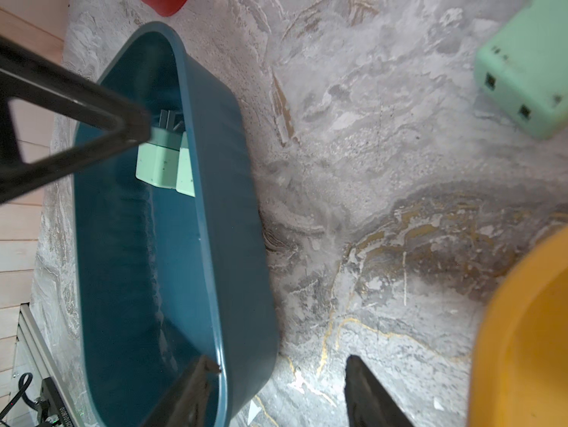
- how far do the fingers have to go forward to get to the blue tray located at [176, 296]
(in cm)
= 12.7
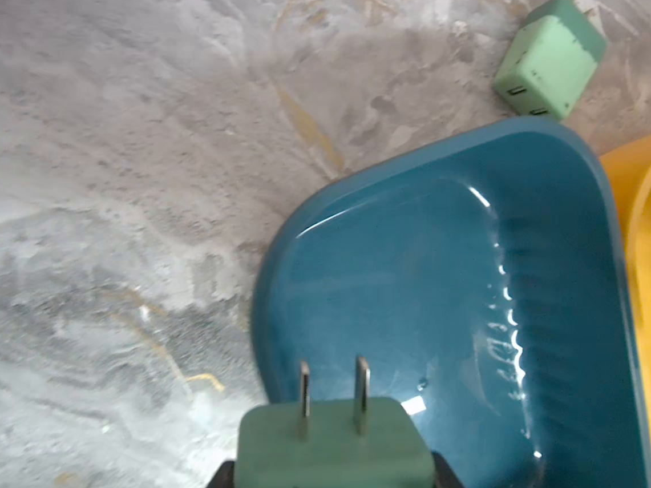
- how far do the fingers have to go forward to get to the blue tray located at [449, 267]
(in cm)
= 12.8
